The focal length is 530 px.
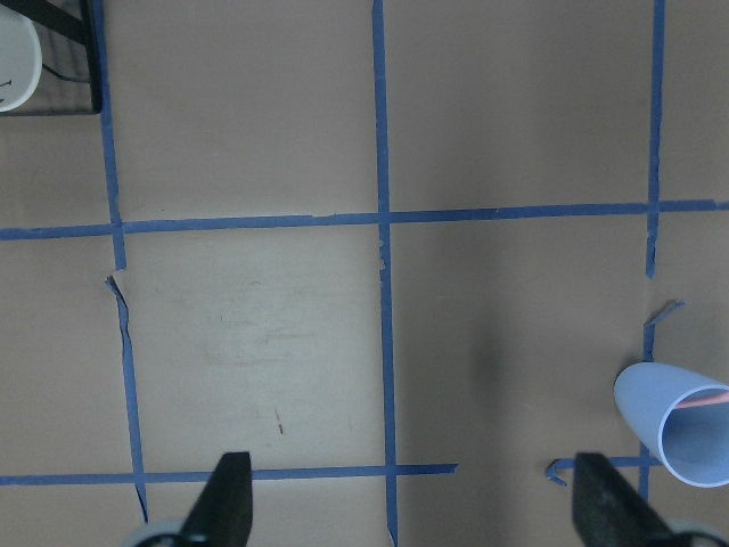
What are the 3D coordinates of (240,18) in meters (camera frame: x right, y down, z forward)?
(-0.111, -0.220, 0.456)

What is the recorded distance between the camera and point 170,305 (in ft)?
1.607

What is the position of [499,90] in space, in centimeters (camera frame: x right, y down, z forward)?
(11.4, -16.0, 46.3)

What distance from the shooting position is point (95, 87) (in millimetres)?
461

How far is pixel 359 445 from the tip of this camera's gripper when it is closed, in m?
0.363

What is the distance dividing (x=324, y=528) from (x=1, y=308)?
37.1 cm

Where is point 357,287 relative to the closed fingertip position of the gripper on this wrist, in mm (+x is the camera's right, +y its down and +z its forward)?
(-23, -45, 326)

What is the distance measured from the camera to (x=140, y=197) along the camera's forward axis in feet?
1.565

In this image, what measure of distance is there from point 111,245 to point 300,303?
0.593 feet

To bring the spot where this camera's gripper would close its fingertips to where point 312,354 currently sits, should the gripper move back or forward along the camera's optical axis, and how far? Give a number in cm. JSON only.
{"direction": "forward", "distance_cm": 33.5}

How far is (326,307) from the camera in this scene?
1.605ft

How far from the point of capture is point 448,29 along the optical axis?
0.456 meters

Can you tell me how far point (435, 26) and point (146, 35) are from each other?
25.2 centimetres

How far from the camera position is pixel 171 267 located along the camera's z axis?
0.485 meters

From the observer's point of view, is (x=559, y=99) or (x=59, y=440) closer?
(x=559, y=99)

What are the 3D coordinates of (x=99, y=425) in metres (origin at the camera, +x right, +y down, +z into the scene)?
(-0.259, 0.147, 0.505)

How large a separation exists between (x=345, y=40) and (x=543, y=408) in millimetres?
382

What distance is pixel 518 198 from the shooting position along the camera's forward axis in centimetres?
47.5

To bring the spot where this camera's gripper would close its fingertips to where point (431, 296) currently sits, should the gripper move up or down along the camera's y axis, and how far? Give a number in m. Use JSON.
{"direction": "up", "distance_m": 0.036}

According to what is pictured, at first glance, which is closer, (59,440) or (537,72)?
(537,72)

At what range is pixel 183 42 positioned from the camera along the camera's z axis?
1.506 feet

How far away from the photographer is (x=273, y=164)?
1.550 ft

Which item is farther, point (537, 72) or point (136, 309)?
point (136, 309)

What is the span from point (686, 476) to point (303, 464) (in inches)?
12.96

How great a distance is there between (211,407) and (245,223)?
0.585ft
